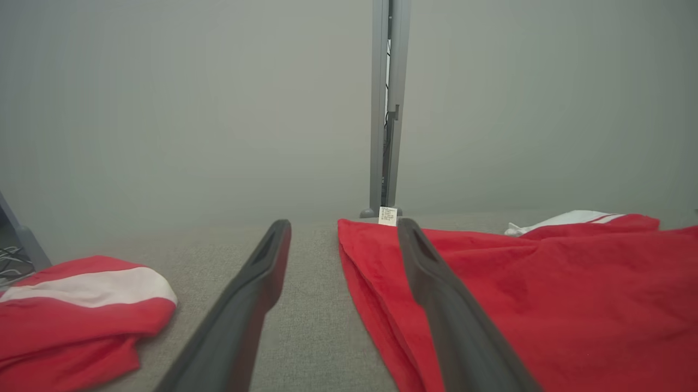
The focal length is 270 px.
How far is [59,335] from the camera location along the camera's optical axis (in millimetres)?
182

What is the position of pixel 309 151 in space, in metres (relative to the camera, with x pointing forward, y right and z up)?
(0.632, -0.089, 0.090)

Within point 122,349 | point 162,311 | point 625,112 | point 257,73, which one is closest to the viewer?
point 122,349

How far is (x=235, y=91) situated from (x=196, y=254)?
36.9 centimetres

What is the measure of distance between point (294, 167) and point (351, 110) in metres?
0.189

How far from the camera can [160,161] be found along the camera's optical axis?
24.22 inches

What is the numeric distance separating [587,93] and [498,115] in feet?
0.725

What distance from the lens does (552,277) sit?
0.233 m

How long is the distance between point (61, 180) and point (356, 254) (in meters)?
0.760

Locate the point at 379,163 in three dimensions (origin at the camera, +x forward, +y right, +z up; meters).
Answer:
(0.662, 0.076, 0.065)

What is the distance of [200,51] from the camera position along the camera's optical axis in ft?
1.740

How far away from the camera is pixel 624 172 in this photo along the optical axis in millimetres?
711

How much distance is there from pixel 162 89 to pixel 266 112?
215mm

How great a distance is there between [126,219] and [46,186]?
7.69 inches

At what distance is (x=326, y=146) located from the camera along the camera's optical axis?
2.071 ft

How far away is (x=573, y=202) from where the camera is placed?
742 millimetres

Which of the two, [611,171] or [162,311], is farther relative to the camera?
[611,171]

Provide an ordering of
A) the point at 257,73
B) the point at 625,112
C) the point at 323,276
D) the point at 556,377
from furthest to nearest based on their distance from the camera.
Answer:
the point at 625,112 > the point at 257,73 > the point at 323,276 > the point at 556,377

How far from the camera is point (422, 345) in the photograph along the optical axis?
204 mm

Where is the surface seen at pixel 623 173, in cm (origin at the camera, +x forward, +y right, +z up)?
(71.2, 75.5, 4.4)

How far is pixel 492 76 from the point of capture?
0.595 m

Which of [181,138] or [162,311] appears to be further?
[181,138]
